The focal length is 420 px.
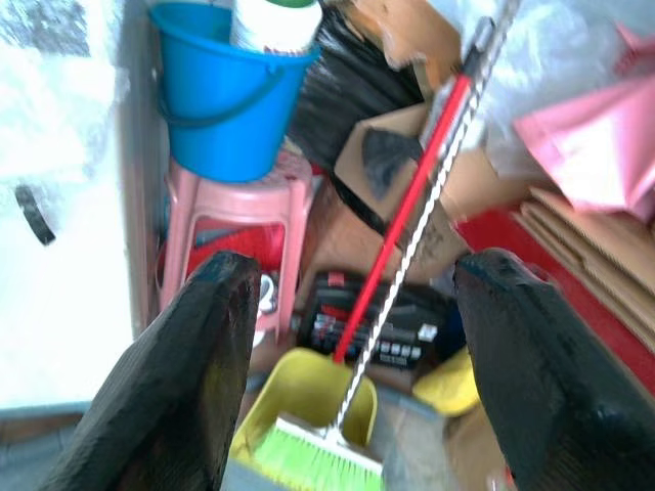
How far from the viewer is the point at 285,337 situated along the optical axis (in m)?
0.997

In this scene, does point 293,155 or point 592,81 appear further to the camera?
point 293,155

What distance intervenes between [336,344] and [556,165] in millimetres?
598

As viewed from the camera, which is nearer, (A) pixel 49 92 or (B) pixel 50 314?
(A) pixel 49 92

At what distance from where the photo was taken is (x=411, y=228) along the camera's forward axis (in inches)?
28.78

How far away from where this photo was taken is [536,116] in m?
0.649

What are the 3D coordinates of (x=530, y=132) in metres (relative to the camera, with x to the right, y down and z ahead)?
(0.302, -0.159, 0.620)

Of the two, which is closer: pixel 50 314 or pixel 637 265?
pixel 637 265

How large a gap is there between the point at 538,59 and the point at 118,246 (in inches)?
28.53

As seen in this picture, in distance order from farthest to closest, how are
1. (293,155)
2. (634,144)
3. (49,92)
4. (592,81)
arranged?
(293,155) > (592,81) > (634,144) > (49,92)

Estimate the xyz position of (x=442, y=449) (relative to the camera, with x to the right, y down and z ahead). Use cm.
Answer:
(25.0, 45.9, 90.3)

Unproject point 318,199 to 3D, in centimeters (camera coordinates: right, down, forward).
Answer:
(-2.3, -9.9, 105.6)

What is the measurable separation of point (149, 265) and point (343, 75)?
53.4 cm

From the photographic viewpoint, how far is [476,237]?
0.569m

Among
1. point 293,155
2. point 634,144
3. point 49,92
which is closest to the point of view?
point 49,92

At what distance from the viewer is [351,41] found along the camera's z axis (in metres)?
0.830

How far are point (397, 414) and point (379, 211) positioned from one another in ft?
1.576

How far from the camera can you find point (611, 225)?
0.549 m

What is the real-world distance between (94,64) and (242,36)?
26.0 cm

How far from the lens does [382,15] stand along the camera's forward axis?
0.817 m

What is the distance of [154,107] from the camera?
678 mm

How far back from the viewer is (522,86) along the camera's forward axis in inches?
27.85

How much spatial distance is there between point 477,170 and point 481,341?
2.278ft
